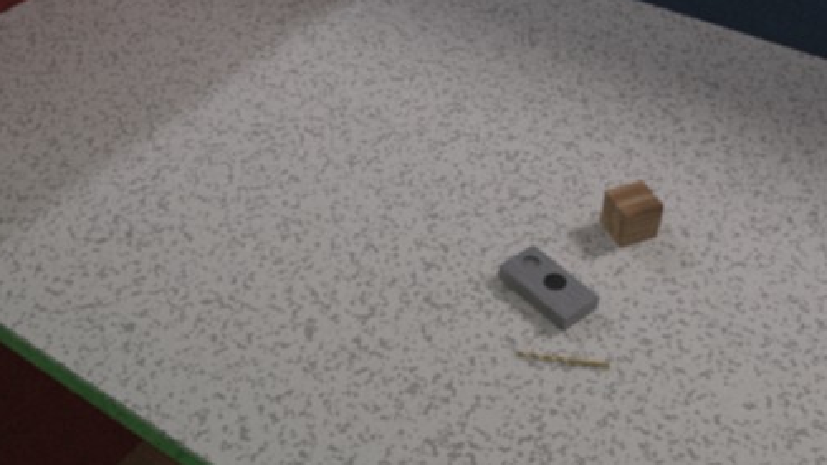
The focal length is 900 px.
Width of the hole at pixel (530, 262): 0.013 m
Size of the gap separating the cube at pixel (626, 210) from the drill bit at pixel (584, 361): 0.114 m
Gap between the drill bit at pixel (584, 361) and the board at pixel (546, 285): 0.024 m
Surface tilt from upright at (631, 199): 90 deg
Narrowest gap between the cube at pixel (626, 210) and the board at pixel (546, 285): 0.058 m
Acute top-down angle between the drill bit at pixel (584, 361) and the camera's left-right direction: 11 deg
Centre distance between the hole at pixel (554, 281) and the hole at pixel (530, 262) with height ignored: 0.025 m
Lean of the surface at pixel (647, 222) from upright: 0 deg
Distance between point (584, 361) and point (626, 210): 0.128 m
